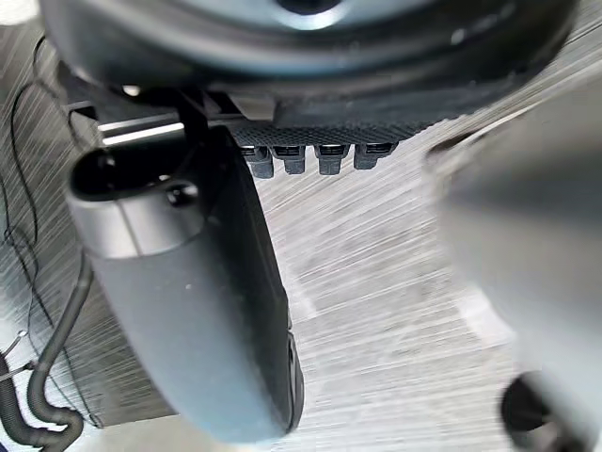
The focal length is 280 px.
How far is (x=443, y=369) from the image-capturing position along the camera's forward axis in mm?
666

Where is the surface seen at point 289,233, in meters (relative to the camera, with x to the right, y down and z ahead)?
(-0.044, 0.007, 0.695)

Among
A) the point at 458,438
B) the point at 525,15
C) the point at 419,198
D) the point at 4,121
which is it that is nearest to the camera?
the point at 525,15

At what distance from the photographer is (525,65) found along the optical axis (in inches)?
1.97

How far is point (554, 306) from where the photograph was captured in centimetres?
12.4

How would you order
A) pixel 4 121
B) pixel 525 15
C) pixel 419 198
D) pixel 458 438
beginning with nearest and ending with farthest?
1. pixel 525 15
2. pixel 419 198
3. pixel 458 438
4. pixel 4 121

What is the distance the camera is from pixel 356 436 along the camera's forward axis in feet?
2.730

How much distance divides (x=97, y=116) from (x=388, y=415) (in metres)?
0.922

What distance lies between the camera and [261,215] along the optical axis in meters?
0.080

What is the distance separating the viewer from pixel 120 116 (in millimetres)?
51

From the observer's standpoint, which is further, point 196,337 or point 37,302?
point 37,302

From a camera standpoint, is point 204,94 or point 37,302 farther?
point 37,302

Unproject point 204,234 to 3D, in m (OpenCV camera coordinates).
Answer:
(-0.019, 0.001, 0.053)

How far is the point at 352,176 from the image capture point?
59.5 cm

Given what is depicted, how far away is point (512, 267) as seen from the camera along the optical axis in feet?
0.509

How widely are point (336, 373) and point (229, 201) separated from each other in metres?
0.836

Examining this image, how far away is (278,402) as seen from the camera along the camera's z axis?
82mm

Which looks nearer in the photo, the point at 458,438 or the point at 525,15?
the point at 525,15

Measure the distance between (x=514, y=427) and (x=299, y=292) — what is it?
25.84 inches

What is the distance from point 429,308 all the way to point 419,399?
0.875ft

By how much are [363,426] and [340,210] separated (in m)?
0.633

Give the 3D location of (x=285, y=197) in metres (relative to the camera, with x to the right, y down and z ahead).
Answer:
(-0.051, -0.077, 0.666)

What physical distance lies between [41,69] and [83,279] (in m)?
0.599
